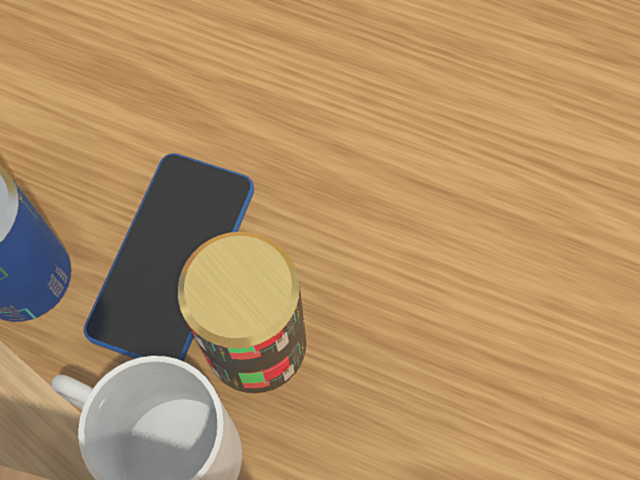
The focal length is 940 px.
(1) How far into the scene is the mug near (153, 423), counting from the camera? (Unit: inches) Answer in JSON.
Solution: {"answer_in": 23.5}
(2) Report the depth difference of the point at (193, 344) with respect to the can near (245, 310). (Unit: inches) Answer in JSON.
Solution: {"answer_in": 4.7}
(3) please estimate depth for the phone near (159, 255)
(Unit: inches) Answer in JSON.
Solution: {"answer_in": 25.1}
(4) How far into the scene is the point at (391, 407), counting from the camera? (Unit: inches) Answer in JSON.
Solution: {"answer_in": 23.8}
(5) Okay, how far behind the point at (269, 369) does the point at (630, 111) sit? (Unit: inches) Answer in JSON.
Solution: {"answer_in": 4.8}
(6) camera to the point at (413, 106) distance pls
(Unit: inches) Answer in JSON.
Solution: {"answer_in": 26.9}
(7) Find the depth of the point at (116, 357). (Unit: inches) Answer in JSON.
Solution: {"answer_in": 24.4}
